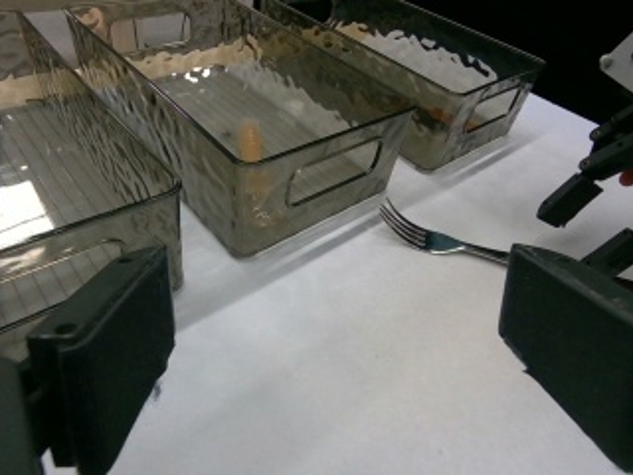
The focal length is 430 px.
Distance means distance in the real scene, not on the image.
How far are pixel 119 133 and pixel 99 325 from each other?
0.207 metres

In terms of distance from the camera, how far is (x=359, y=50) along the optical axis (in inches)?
14.86

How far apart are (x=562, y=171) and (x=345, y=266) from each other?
0.895 ft

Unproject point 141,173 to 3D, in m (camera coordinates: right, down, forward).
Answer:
(-0.100, -0.037, 0.241)

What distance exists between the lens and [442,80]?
0.497 m

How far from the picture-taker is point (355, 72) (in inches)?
13.21

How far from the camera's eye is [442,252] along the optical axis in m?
0.310

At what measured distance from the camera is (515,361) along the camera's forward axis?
255 millimetres

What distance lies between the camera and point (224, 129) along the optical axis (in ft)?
1.257

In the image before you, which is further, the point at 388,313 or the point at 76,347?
the point at 388,313

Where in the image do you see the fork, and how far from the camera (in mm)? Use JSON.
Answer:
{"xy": [438, 240], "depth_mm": 317}

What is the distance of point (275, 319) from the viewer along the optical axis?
250mm

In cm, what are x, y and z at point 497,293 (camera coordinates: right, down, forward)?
(12.2, 3.8, 29.2)

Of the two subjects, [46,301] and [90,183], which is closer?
[46,301]

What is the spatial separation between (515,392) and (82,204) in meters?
0.295

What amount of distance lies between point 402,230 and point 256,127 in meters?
0.152

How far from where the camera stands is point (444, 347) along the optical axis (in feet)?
0.836

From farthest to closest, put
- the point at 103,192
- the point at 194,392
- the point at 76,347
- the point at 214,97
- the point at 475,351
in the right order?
1. the point at 214,97
2. the point at 103,192
3. the point at 475,351
4. the point at 194,392
5. the point at 76,347
